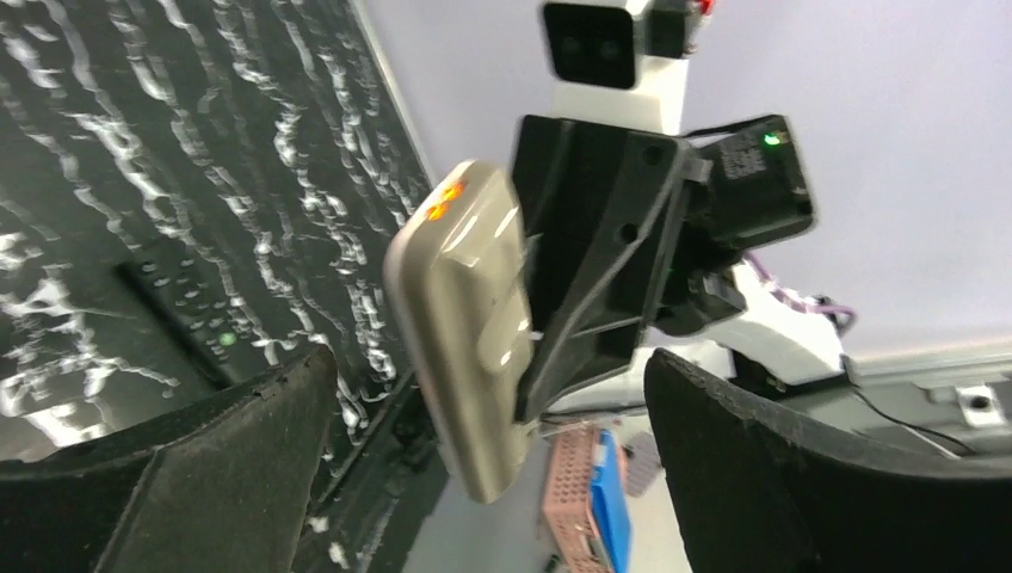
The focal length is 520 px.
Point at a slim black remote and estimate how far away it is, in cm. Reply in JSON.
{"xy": [187, 301], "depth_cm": 35.7}
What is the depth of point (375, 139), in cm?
62.5
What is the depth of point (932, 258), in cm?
67.6
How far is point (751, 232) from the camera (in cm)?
27.5
